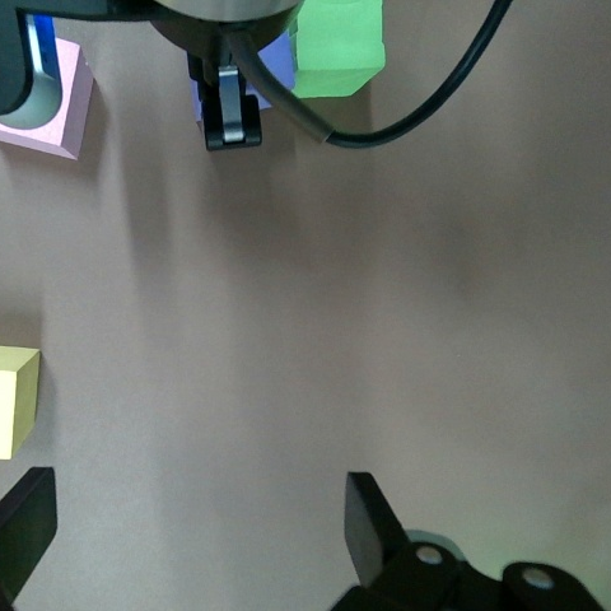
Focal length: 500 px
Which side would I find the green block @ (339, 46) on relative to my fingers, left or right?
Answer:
right
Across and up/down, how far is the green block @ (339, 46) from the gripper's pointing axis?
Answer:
0.078 m right; 0.218 m up
